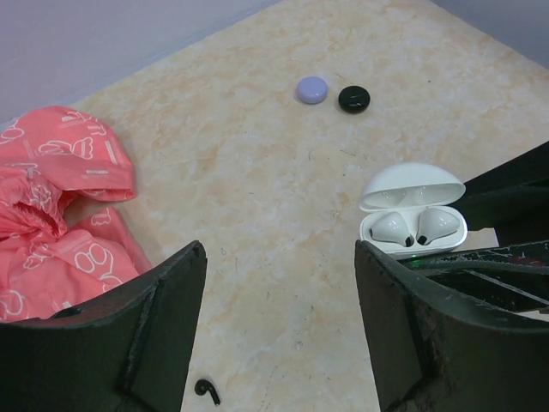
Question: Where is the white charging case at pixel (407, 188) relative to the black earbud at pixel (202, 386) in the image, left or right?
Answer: right

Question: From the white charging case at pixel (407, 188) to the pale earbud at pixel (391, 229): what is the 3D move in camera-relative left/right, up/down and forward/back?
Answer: left by 0.005 meters, down by 0.018 meters and forward by 0.005 meters

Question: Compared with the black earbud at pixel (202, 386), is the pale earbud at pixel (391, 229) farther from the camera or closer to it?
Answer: closer

